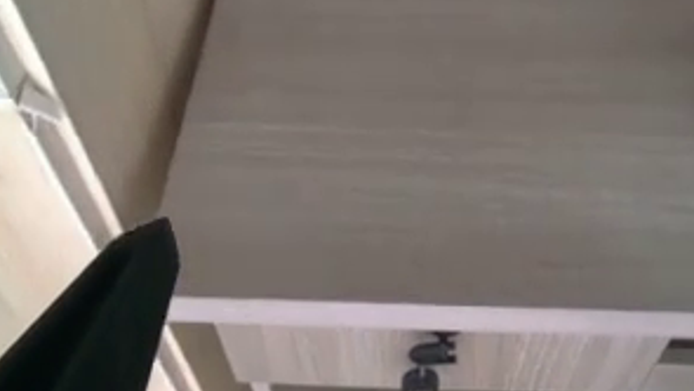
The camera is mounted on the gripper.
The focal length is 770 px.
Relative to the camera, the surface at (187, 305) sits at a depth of 44.5 cm.
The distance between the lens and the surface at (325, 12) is 59.0 cm.
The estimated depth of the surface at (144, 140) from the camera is 52.3 cm.
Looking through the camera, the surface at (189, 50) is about 58.9 cm away.
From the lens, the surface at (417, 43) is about 56.6 cm away.
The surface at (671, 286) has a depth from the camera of 43.2 cm.
